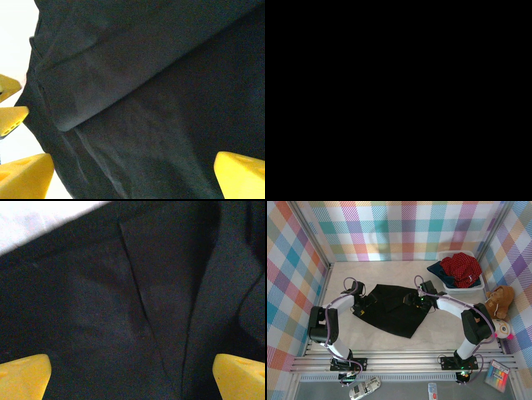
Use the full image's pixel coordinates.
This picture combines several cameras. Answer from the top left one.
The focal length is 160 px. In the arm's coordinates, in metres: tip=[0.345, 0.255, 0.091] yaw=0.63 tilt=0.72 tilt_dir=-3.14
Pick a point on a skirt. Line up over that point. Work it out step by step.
Skirt: at (157, 116)
Going straight down, the gripper lands at: (176, 134)
Error right in the picture: about -0.020 m
Error up in the picture: about 0.015 m
Picture right, in the arm's axes = (cos(yaw), sin(yaw)) = (cos(0.63), sin(0.63)) = (0.808, 0.589)
Picture up, in the arm's axes = (-sin(yaw), cos(yaw)) = (-0.589, 0.808)
Move = error right * picture right + error up * picture up = -0.020 * (0.808, 0.589) + 0.015 * (-0.589, 0.808) = (-0.025, 0.000) m
Goal = tip + move = (0.345, 0.255) + (-0.025, 0.000) = (0.320, 0.255) m
Length of the move = sqrt((-0.025)^2 + 0.000^2) = 0.025 m
Already lined up (within 0.02 m)? 0.025 >= 0.02, so no
